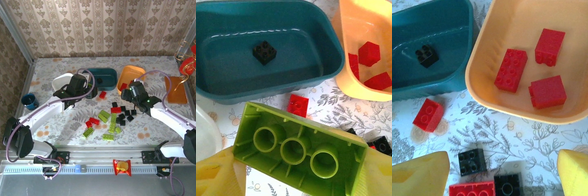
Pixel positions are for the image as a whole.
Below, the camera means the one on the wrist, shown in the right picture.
How far should the end effector advance along its axis to be level with the stray red brick located at (429, 115)? Give it in centimetres. No need to be exact. Write numbers in words.
=> fifteen centimetres
Please report the left/right offset of the stray red brick located at (429, 115) from the gripper. Give it in centimetres. No need to be exact. Write numbers in words.
=> twelve centimetres left
